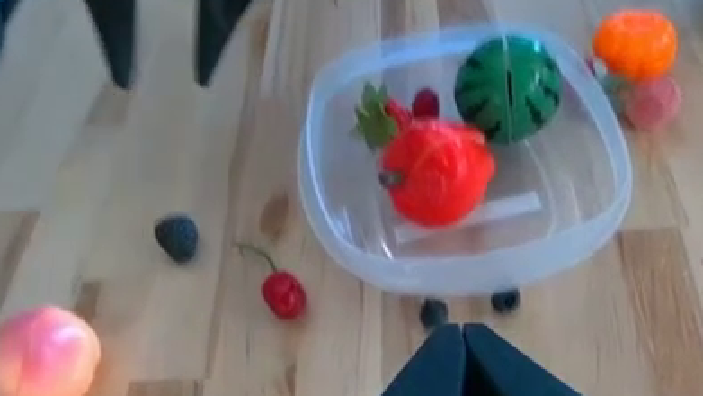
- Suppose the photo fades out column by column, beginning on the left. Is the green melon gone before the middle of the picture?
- No.
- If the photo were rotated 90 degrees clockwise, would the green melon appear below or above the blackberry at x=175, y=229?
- Below.
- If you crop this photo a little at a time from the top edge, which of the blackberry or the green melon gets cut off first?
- The green melon.
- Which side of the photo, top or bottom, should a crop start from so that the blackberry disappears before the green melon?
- Bottom.
